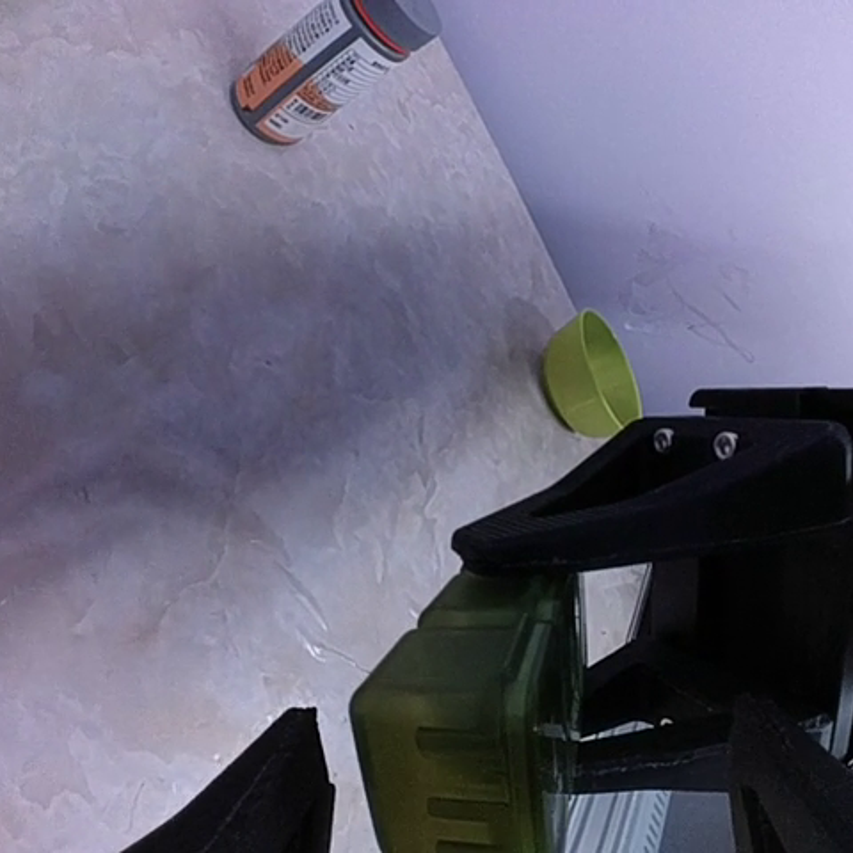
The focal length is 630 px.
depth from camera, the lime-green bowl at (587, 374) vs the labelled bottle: farther
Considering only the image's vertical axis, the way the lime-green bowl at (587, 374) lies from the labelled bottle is down.
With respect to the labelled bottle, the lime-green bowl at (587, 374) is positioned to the right in the frame.
